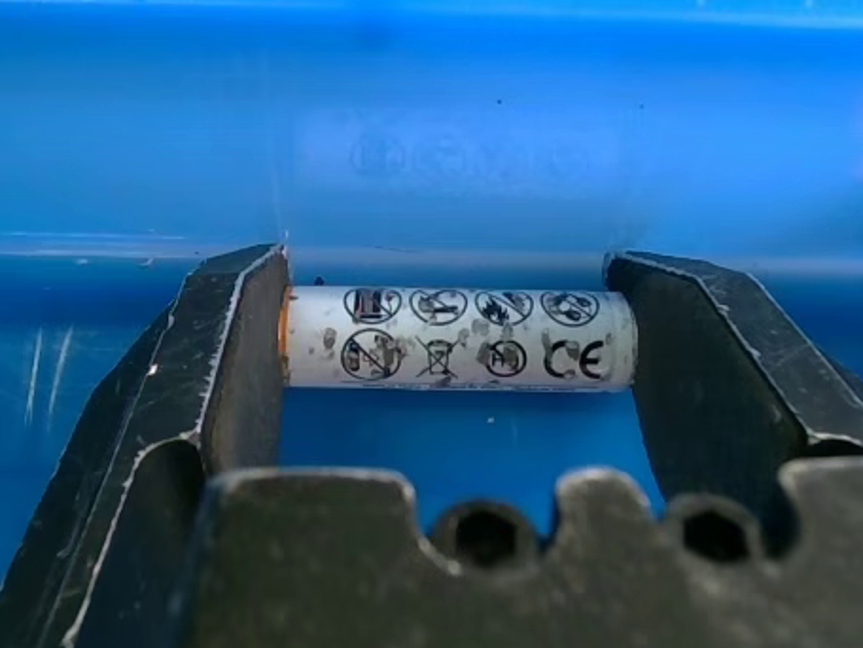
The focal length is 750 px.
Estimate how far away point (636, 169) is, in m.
0.089
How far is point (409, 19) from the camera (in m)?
0.069
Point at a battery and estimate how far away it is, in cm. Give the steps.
Pixel: (462, 338)
Edge pixels: (284, 336), (634, 342)
Size in pixels = √((634 − 284)² + (342 − 336)²) = 350 px
True size ≈ 4.4 cm
Distance from the camera = focal length × true size / size in pixels = 750 × 4.4 / 350 = 9.4 cm
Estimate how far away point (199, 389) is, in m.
0.064
